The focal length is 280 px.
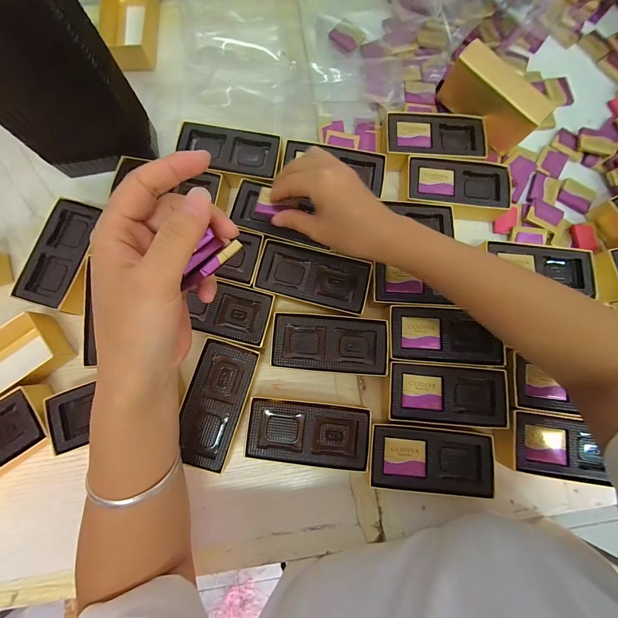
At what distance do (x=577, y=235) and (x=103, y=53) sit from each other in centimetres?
52.4

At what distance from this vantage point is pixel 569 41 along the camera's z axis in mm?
393

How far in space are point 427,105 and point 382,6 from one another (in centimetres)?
16.8

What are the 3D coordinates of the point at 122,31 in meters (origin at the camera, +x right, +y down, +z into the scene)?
(-0.247, -0.367, 0.377)

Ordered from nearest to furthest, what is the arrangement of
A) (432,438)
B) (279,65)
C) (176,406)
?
(176,406) < (432,438) < (279,65)

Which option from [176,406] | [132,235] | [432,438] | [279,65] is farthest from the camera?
[279,65]

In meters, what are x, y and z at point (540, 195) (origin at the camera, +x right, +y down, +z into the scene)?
(0.280, -0.137, 0.344)

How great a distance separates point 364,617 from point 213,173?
15.58 inches

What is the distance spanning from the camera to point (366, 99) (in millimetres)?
364

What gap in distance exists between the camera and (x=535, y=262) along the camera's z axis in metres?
0.30

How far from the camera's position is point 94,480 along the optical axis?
0.18m

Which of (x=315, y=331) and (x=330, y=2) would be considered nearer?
(x=315, y=331)

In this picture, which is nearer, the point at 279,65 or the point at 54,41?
the point at 54,41

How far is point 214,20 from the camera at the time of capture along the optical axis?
38.5cm

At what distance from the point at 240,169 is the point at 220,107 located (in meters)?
0.11

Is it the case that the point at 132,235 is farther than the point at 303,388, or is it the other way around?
the point at 303,388

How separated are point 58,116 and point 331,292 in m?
0.31

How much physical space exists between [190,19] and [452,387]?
561 mm

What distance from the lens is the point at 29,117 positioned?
26.5cm

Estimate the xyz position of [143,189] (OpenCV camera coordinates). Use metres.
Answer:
(-0.088, -0.063, 0.152)

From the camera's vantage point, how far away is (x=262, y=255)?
29.7 centimetres

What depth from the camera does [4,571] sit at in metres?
0.27

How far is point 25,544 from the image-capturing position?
277 millimetres
